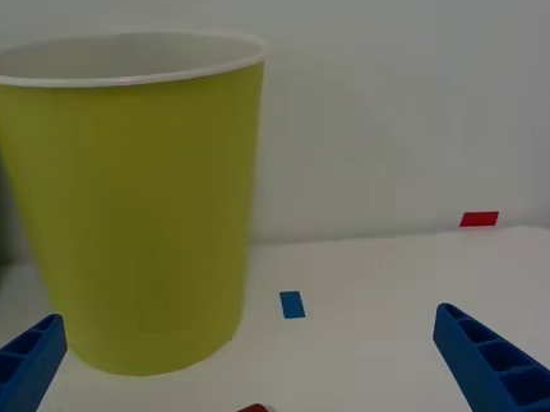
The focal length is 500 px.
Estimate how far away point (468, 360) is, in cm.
12.1
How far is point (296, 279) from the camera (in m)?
0.49
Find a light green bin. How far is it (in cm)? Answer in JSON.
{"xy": [138, 202], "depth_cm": 31.0}
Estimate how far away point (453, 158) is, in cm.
53.5
